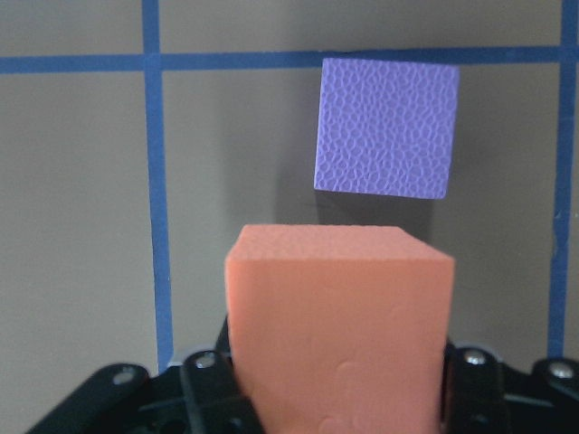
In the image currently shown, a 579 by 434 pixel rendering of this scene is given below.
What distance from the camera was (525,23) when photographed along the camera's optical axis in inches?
9.48

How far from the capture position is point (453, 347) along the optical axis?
0.111 m

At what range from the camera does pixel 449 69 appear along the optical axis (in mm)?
182

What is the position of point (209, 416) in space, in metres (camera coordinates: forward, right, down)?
(0.085, -0.017, 0.040)

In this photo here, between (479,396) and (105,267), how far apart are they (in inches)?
9.03

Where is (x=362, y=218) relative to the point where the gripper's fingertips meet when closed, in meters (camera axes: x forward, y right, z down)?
(0.096, 0.028, -0.037)

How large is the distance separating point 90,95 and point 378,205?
0.599 ft

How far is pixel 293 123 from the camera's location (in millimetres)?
249

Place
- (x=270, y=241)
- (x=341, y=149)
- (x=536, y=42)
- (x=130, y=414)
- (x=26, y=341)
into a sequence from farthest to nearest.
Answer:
(x=26, y=341) → (x=536, y=42) → (x=341, y=149) → (x=270, y=241) → (x=130, y=414)

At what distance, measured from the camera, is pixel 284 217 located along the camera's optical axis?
25.5 cm

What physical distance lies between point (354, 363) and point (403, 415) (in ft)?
0.067

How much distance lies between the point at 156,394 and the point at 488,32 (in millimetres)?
250

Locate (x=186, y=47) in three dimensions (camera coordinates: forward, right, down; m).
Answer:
(0.245, -0.064, -0.097)

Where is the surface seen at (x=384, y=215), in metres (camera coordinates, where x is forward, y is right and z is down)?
(0.254, 0.053, 0.000)

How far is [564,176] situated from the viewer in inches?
9.82

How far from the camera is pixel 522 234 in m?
0.254

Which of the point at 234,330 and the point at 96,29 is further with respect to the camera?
the point at 96,29

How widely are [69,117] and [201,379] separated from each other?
0.212 meters

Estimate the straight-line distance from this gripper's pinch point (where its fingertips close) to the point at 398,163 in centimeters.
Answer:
7.5

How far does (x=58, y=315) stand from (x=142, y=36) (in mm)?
178

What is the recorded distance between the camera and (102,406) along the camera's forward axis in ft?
0.297

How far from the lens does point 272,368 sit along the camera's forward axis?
0.349ft

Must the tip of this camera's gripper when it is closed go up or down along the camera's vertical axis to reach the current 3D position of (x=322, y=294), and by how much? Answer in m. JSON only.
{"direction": "up", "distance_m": 0.019}

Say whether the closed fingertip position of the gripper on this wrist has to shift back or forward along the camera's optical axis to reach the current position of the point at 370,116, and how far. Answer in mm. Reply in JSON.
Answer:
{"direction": "forward", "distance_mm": 25}

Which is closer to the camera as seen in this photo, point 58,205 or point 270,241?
point 270,241

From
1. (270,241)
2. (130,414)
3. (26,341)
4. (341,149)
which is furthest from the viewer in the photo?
(26,341)

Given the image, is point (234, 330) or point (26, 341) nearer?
point (234, 330)
